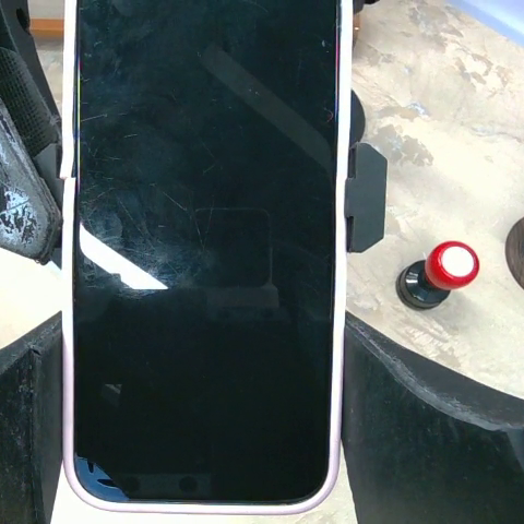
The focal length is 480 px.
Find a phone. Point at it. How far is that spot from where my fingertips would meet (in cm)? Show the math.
Where the fingertips would meet: pixel (204, 318), depth: about 15.0 cm
Phone: pixel (209, 100), depth: about 12.4 cm
Ahead = object depth - fingertip depth = 12.4 - 15.0 = -2.6 cm
Right of the fingertips: about 0.1 cm
Down from the fingertips: about -5.9 cm
Total distance = sqrt(ahead^2 + right^2 + down^2) = sqrt((-2.6)^2 + 0.1^2 + (-5.9)^2) = 6.4 cm
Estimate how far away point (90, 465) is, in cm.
12.3
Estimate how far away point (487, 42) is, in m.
0.50
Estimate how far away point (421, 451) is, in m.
0.08
